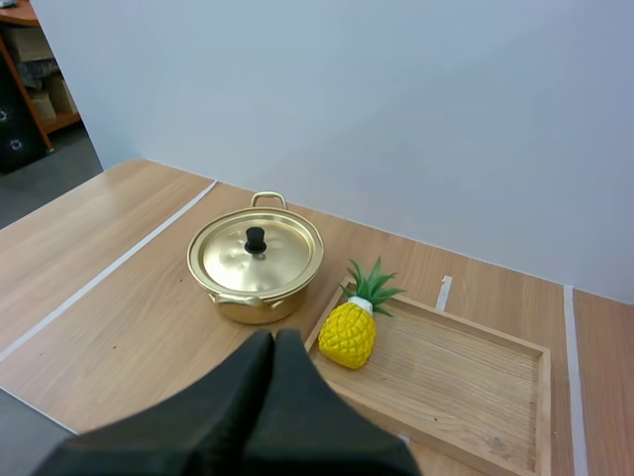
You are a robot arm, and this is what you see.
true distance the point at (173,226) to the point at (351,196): 295 mm.
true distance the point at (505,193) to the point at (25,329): 637 mm.
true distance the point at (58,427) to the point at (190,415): 439 mm.
